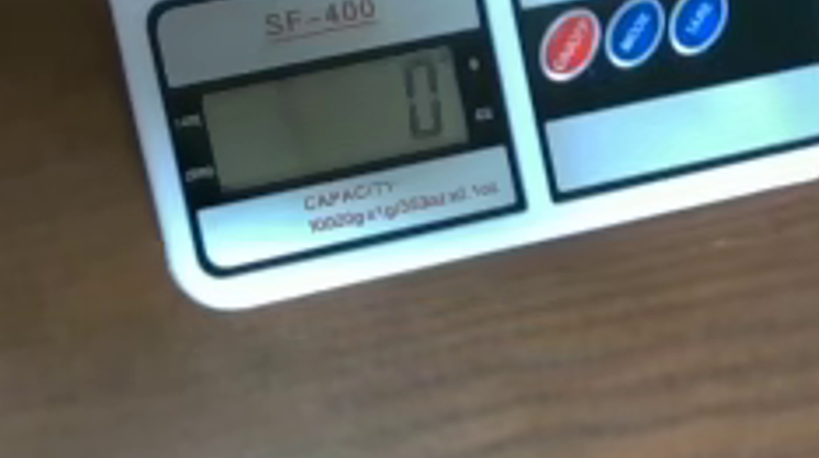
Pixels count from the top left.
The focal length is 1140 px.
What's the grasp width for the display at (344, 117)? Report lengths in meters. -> 0.019
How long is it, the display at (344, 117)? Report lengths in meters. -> 0.050
